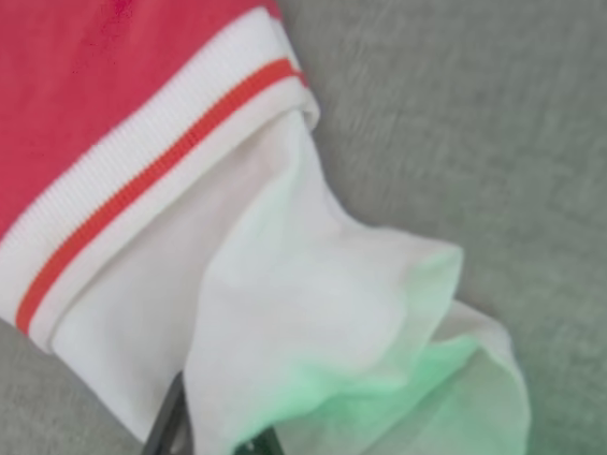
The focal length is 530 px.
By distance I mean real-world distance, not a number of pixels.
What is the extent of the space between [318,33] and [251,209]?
46 millimetres

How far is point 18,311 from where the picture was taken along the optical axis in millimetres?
110

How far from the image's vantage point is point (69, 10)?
0.381ft

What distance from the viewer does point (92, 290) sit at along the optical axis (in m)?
0.11

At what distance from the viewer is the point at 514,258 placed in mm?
113

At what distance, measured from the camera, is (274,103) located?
0.366 ft

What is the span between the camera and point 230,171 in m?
0.11

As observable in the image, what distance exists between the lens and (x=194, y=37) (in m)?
0.11

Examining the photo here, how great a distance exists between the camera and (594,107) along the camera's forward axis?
0.12m

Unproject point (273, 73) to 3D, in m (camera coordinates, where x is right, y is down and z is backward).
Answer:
(-0.007, -0.031, -0.112)

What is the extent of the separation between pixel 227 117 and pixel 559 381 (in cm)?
8.2

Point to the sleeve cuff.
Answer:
(330, 334)

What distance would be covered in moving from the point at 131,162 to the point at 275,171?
30mm

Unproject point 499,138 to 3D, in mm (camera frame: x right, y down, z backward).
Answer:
(38, -17, -117)

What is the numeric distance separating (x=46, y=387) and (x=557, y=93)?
0.13 metres
